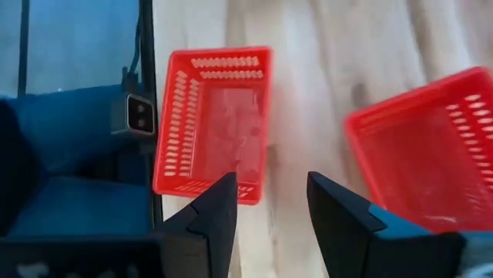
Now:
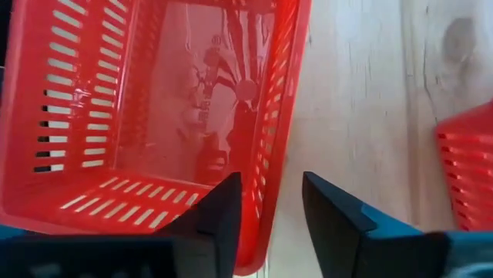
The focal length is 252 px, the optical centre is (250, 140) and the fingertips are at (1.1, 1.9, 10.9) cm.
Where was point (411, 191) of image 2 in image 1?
[349, 179]
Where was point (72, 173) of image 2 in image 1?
[179, 177]
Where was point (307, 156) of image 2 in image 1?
[290, 161]
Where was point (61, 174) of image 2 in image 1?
[176, 176]
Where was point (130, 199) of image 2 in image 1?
[202, 187]
